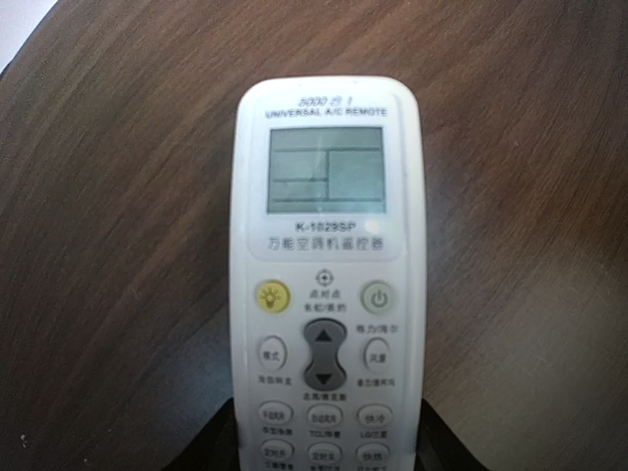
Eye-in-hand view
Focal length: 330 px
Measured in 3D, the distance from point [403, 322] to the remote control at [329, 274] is 2.1 cm.
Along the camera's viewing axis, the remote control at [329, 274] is 7.6 cm out.
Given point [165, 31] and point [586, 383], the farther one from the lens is point [165, 31].
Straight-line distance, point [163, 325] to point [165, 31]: 12.3 cm.
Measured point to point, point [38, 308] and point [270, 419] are 12.4 cm apart.
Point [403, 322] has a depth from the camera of 7.4 cm.
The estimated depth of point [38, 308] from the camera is 11.2 cm.
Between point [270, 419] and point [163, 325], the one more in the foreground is point [270, 419].
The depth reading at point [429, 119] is 10.3 cm.
